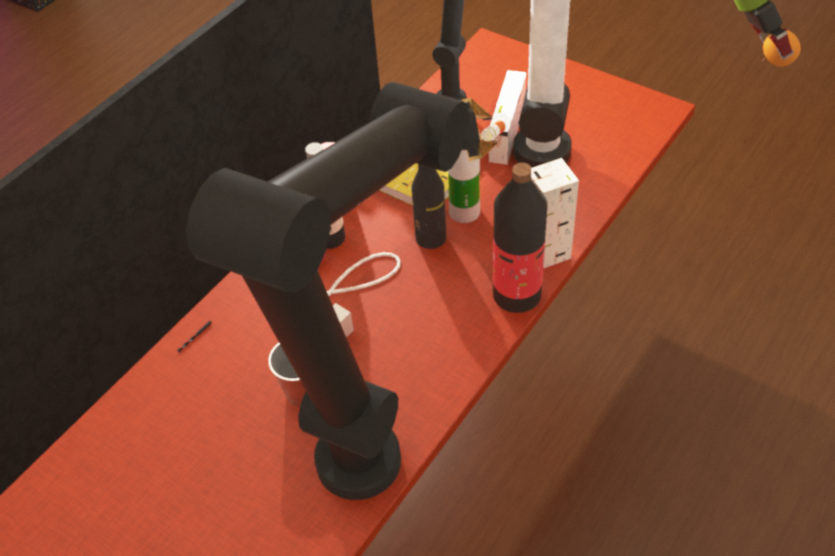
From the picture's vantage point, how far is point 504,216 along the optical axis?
5.203 feet

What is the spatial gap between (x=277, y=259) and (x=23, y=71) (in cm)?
279.9

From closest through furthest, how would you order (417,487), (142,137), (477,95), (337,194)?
1. (337,194)
2. (142,137)
3. (477,95)
4. (417,487)

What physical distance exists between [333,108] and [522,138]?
0.708 meters

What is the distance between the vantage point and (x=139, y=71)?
336.6 centimetres

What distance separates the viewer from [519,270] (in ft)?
5.470

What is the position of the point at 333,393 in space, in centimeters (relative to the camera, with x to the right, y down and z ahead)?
(-11.2, 15.4, 131.0)

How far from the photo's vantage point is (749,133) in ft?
9.872

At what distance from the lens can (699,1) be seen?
136.13 inches

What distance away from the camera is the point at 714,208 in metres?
2.814

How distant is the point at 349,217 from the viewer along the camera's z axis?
1.931 m

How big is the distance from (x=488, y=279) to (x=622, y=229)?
3.537 ft

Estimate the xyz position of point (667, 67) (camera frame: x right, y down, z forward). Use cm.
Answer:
(82.2, -69.4, 323.3)

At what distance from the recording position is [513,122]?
1.987 metres

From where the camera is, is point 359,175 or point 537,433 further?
point 537,433

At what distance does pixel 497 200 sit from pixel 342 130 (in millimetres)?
1108

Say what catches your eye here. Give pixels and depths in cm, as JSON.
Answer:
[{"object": "box", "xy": [559, 208], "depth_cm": 171.2}]

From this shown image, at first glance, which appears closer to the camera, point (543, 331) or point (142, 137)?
point (142, 137)
